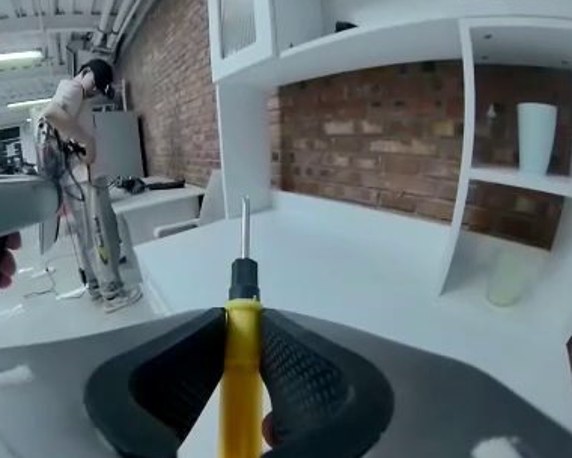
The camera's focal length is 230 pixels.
[request] Which is further off, the person near (77, 178) or the surface at (426, 240)? Tell me briefly.
[reply] The more distant is the person near (77, 178).
[request] Of the white desk near (371, 268) and the surface at (194, 83), which is a longer way from the camera? Tell me briefly.
[reply] Looks like the surface at (194, 83).
[request] Is the surface at (65, 51) nearer to the camera than the surface at (411, 44), or the other way round? Tell me briefly.
[reply] The surface at (411, 44) is closer to the camera.
[request] From the person near (77, 178), how far is the surface at (408, 106)? Tell me briefly.
[reply] approx 157.9 centimeters
